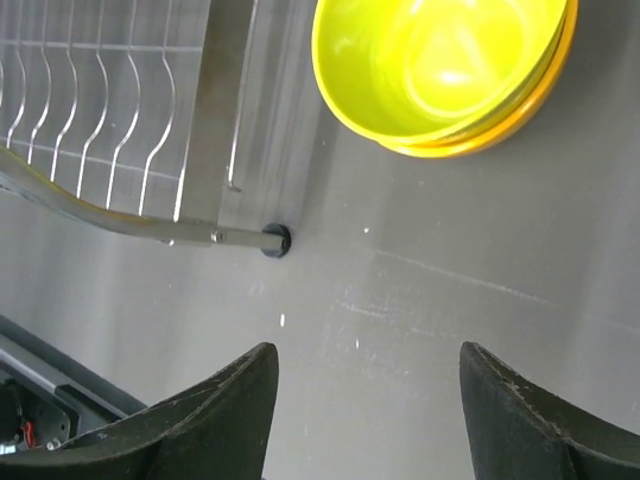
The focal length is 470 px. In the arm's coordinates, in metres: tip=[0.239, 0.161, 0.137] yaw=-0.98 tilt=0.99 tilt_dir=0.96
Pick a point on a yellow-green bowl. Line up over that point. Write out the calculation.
Yellow-green bowl: at (410, 71)
Going straight down, the gripper lands at: (477, 329)
Gap right in the image ≈ -0.027 m
Gap up in the image ≈ 0.136 m
Image right, in the arm's axes = (cos(yaw), sin(yaw)) = (cos(-0.98), sin(-0.98)) = (0.557, -0.830)
Image up, in the arm's axes = (-sin(yaw), cos(yaw)) = (0.830, 0.557)
Move = gap right · image right + gap up · image up = -0.027 · (0.557, -0.830) + 0.136 · (0.830, 0.557) = (0.098, 0.098) m
Target = tip + move = (0.239, 0.161) + (0.098, 0.098) = (0.337, 0.259) m
Distance to move = √(0.098² + 0.098²) = 0.139 m
Lined up before moving (within 0.02 m)? 0.139 ≥ 0.02, so no
